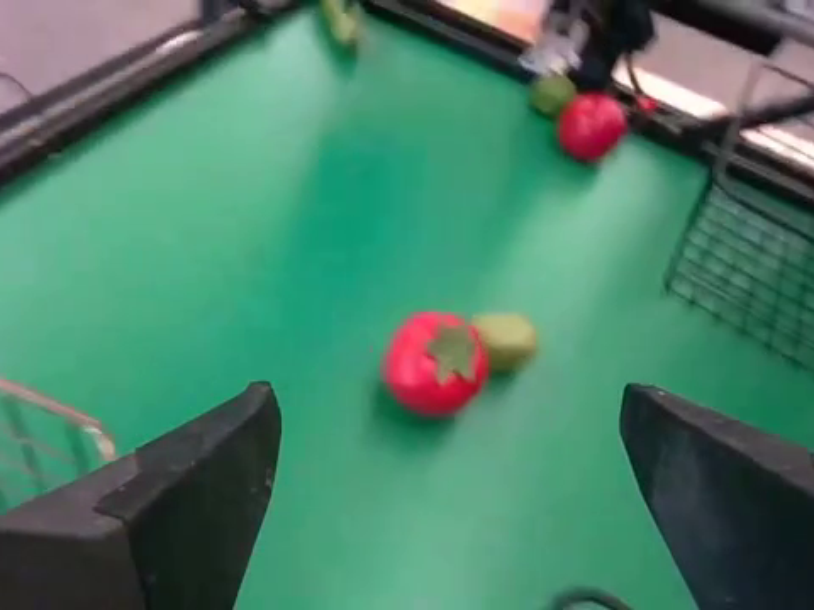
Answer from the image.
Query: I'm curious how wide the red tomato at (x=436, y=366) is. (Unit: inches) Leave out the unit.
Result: 2.6
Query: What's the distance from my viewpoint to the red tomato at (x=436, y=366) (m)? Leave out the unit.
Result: 0.338
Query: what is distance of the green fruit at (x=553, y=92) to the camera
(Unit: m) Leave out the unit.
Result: 0.661
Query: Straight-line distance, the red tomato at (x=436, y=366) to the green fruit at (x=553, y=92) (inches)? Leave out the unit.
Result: 18.4
